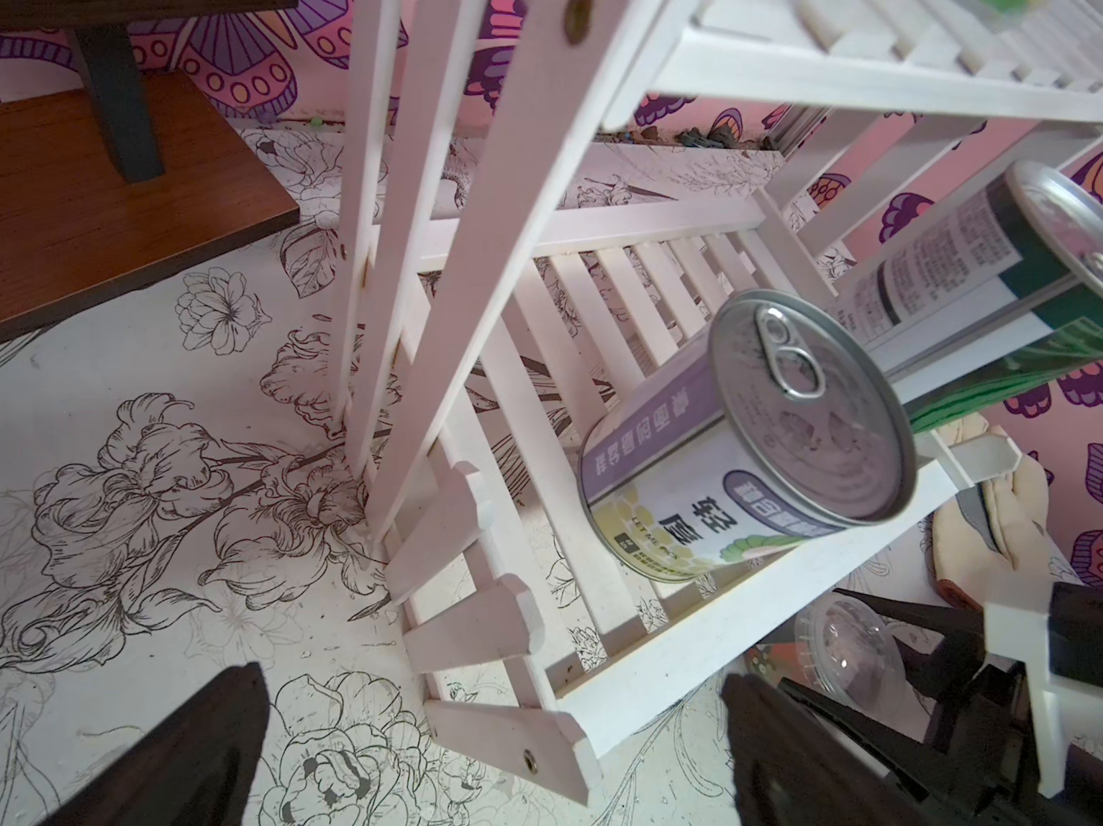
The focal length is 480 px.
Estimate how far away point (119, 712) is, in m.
0.226
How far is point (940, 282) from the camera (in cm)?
18.6
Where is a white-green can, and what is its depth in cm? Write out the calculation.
Position in the image: (745, 464)
Edge pixels: (706, 330), (772, 552)
Size in pixels = sqrt((772 - 706)**2 + (552 - 330)**2) = 232 px
Real size ~ 6.8 cm
Depth = focal length * real size / size in pixels = 480 * 6.8 / 232 = 14.1 cm
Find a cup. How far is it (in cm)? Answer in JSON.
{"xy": [847, 648], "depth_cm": 30.1}
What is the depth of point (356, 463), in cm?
28.9
